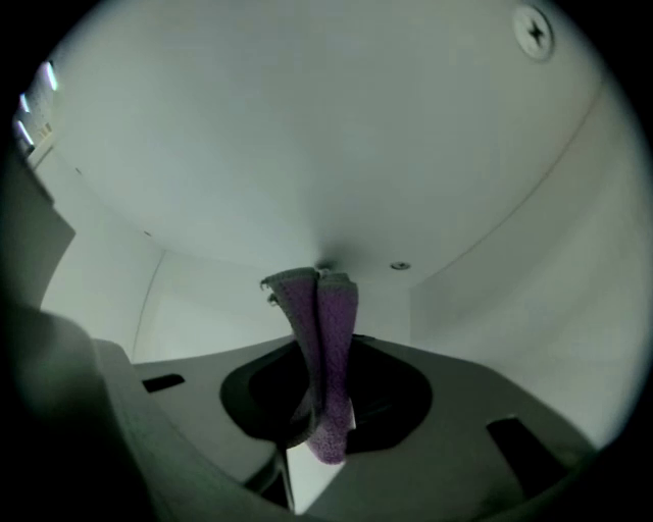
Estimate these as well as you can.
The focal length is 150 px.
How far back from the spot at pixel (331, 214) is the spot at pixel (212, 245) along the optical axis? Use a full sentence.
Along the optical axis, the spot at pixel (212, 245) is offset behind the spot at pixel (331, 214) by 2.5 in.
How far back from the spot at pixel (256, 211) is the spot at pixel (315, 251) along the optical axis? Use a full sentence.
Along the optical axis, the spot at pixel (315, 251) is offset behind the spot at pixel (256, 211) by 1.4 in.
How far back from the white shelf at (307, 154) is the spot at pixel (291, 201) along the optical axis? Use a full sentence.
Along the optical axis, the spot at pixel (291, 201) is offset behind the white shelf at (307, 154) by 1.0 in.
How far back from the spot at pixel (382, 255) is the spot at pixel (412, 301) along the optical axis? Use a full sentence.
Along the optical axis, the spot at pixel (412, 301) is offset behind the spot at pixel (382, 255) by 1.0 in.
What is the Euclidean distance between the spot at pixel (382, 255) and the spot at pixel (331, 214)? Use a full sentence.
A straight line from the spot at pixel (382, 255) to the spot at pixel (331, 214) would be 2.2 in long.
